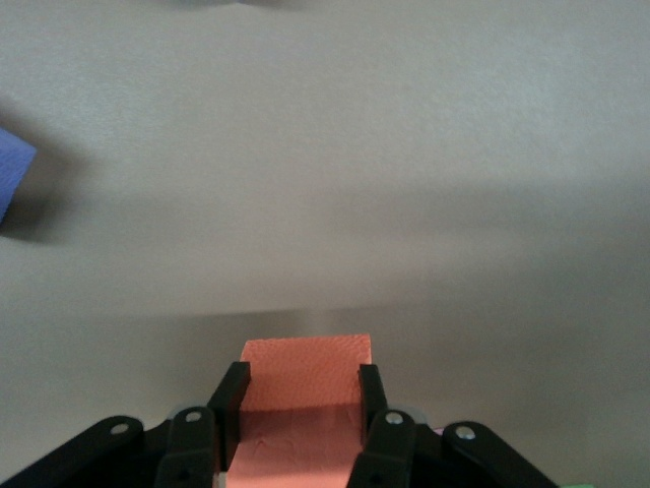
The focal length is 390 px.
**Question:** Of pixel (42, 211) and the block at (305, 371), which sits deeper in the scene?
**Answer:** pixel (42, 211)

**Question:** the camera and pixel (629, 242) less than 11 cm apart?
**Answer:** Nope

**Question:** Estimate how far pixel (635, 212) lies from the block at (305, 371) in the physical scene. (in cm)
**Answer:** I'd say 24.8 cm.

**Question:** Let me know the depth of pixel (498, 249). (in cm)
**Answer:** Somewhere near 25.7 cm.

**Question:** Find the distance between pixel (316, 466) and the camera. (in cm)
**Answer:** Roughly 14.0 cm.

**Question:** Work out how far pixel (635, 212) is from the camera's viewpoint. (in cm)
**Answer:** Estimated at 25.9 cm.

